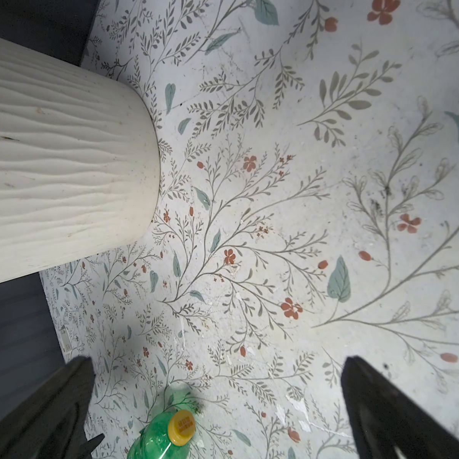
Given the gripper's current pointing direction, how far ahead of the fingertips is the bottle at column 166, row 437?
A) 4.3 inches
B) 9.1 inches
A
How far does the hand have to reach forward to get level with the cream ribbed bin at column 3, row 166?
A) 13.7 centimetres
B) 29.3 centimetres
A
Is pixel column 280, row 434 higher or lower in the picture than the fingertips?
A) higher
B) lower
B
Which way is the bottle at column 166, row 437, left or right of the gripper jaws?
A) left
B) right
A
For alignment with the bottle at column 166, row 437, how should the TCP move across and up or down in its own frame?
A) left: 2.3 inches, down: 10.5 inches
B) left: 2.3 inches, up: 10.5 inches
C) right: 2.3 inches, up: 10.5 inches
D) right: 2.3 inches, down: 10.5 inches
A
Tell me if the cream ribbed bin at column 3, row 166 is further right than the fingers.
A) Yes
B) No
B
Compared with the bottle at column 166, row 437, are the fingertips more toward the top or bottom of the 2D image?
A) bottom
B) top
B
